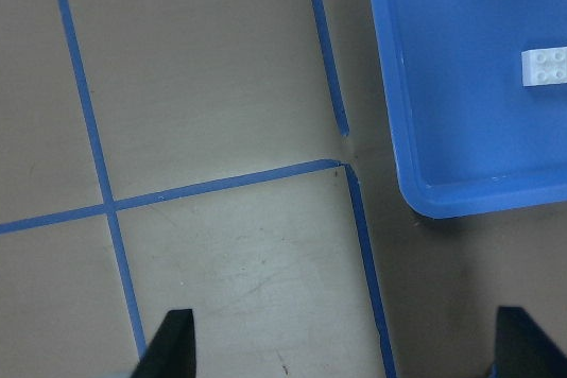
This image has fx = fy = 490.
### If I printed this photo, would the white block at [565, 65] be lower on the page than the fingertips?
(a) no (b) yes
(a) no

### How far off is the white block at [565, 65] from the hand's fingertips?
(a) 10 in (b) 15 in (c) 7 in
(b) 15 in

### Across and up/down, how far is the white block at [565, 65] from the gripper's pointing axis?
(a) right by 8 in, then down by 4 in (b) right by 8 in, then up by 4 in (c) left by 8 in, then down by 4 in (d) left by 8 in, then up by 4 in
(b) right by 8 in, then up by 4 in

